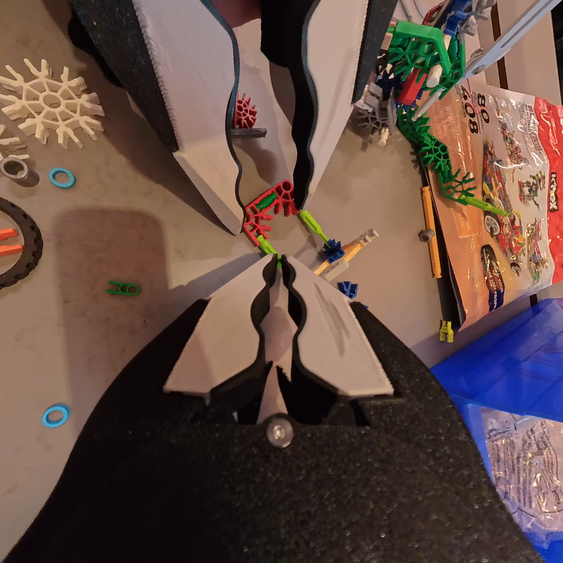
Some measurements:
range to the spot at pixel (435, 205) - 21.9 centimeters
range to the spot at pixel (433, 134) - 21.7 centimeters
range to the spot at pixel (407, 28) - 11.5 centimeters
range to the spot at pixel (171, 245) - 13.6 centimeters
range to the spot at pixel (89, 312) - 12.0 centimeters
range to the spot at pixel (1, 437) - 10.5 centimeters
